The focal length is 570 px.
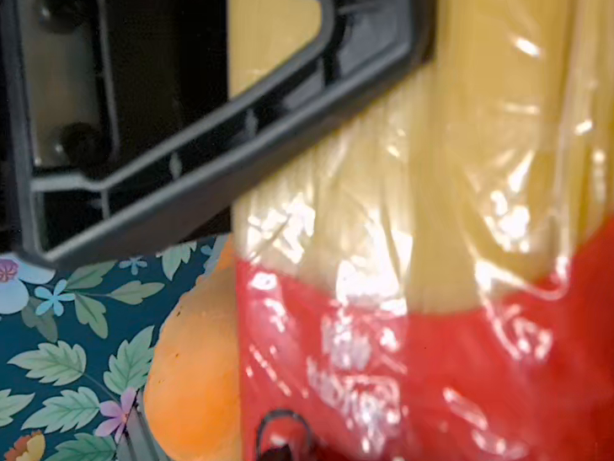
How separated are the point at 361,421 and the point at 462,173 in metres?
0.035

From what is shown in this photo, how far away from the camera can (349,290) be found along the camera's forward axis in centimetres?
8.1

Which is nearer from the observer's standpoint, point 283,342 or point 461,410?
point 461,410

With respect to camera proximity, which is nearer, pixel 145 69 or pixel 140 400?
pixel 145 69

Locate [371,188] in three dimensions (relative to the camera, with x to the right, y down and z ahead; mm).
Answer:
(9, -5, 77)

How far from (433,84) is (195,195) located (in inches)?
1.74

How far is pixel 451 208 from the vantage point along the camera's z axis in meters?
0.068

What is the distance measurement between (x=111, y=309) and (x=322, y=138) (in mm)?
725

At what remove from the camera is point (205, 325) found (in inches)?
15.75

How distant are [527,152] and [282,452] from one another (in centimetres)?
5.5

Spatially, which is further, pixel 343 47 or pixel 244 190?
pixel 244 190

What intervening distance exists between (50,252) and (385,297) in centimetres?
6.3

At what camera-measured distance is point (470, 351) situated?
6.8 cm

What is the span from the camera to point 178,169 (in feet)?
0.310

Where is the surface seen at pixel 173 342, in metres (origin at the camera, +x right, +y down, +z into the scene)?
(-0.077, 0.064, 0.407)

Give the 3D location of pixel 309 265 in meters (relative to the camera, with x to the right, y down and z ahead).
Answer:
(0.001, 0.005, 0.087)

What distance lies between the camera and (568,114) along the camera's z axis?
5.6 cm

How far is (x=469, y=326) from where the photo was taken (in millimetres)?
67

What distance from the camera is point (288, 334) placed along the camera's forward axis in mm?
90

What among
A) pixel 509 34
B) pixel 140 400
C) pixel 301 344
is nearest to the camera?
pixel 509 34

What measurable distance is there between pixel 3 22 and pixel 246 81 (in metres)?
0.051

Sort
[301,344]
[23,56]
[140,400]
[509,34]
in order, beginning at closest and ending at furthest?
[509,34]
[301,344]
[23,56]
[140,400]

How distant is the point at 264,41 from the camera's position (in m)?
0.089
